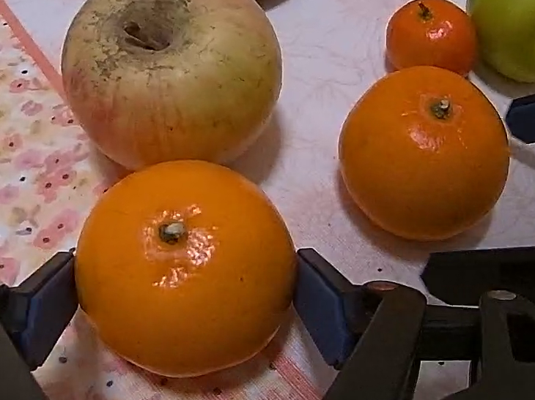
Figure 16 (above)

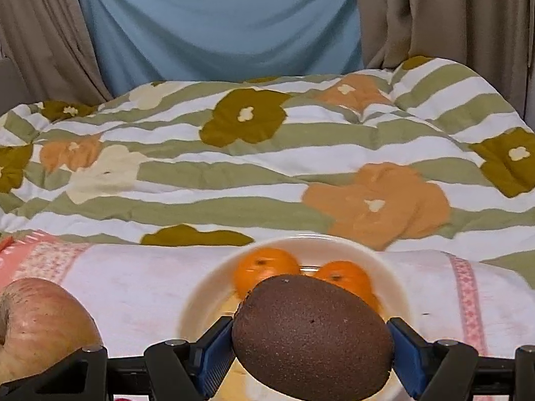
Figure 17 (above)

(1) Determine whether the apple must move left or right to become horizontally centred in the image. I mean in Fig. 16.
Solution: left
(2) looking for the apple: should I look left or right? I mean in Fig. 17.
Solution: left
